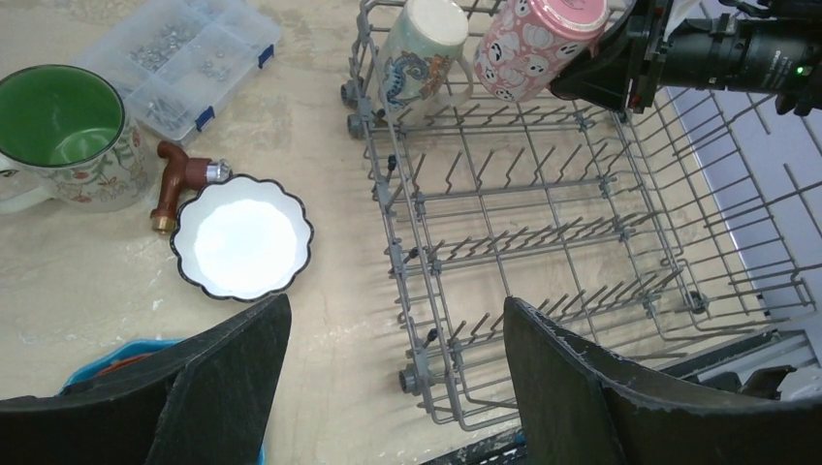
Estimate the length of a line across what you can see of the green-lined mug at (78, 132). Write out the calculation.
Physical size ≈ 13.2 cm
Endpoints: (78, 68), (78, 206)
Size in the image = 206 - 68 = 138 px
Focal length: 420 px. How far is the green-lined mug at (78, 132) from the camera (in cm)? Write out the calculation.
Depth = focal length · physical size / size in the image = 420 · 13.2 / 138 = 40.2 cm
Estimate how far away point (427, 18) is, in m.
0.432
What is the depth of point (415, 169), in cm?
57.0
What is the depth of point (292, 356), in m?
0.462
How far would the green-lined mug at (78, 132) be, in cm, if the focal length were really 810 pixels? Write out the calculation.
Depth = focal length · physical size / size in the image = 810 · 13.2 / 138 = 77.5 cm
